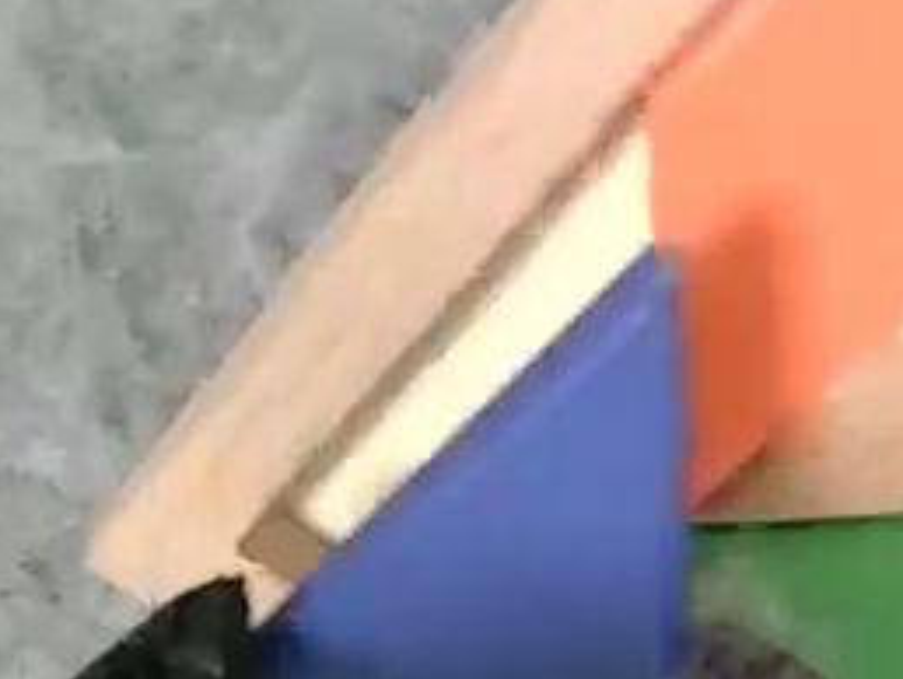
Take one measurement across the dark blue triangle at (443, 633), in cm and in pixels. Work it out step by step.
Actual size ≈ 3.4 cm
Endpoints: (260, 639), (683, 627)
Size in the image = √((683 − 260)² + (639 − 627)²) = 423 px
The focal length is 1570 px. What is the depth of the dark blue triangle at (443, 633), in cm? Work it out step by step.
Depth = focal length × actual size / size in the image = 1570 × 3.4 / 423 = 12.6 cm
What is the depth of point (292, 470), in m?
0.13
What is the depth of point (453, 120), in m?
0.11
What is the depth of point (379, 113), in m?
0.12
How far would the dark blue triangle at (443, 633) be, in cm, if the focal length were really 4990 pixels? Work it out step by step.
Depth = focal length × actual size / size in the image = 4990 × 3.4 / 423 = 40.1 cm
